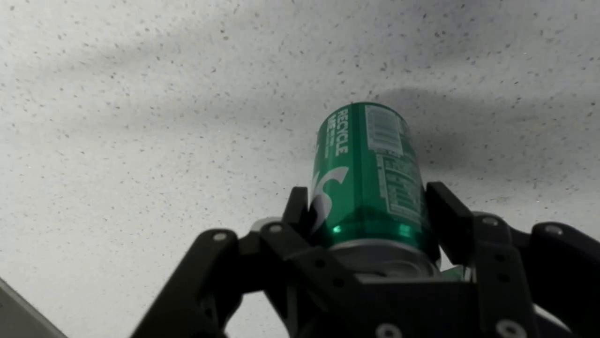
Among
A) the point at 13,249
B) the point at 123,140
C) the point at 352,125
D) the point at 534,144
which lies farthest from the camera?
the point at 13,249

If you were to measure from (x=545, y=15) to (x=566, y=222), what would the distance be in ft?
0.55

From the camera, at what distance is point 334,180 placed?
0.15 metres

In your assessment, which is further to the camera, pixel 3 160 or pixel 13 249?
pixel 13 249

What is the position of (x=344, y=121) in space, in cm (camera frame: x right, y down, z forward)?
(2.3, -2.6, 18.7)

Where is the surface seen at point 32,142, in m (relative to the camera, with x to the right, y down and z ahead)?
(-0.218, -0.022, 0.277)

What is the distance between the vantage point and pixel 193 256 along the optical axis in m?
0.11

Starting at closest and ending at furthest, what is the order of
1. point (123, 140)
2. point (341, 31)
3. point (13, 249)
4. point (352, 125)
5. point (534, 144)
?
point (352, 125), point (341, 31), point (534, 144), point (123, 140), point (13, 249)

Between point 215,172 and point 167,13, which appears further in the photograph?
point 215,172

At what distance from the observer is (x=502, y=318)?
0.239 feet

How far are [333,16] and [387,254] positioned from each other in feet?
0.46

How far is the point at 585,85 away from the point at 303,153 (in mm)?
181

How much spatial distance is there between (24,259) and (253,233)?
38.9cm

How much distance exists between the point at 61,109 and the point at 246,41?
155 mm

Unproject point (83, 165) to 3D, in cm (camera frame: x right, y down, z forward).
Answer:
(-18.2, -0.4, 28.6)

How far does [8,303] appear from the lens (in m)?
0.45

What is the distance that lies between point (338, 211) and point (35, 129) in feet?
0.86

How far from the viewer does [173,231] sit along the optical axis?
1.063 feet

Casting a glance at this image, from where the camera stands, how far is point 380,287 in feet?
0.31

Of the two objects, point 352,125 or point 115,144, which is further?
point 115,144

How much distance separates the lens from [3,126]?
271 mm

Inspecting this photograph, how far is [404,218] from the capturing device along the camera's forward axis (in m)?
0.14

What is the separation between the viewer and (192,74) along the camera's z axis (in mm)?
229
